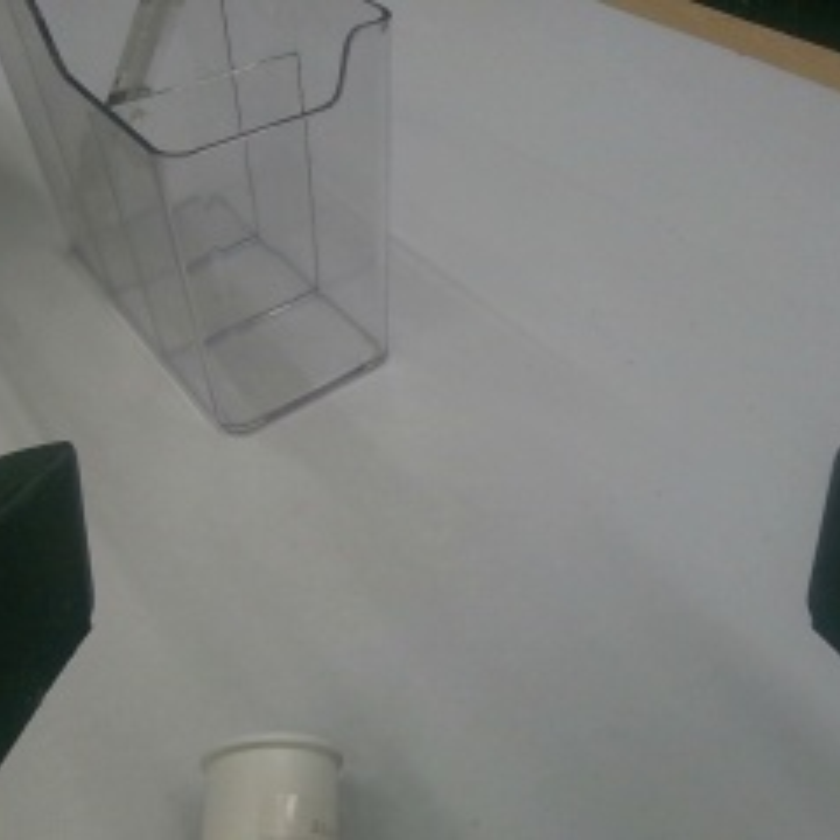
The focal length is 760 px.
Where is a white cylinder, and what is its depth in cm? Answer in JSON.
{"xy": [271, 771], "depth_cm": 13.3}
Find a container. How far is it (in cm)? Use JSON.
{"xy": [204, 103], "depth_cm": 19.6}
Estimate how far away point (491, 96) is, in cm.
37.1
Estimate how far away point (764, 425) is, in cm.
22.1
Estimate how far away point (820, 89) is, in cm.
37.2
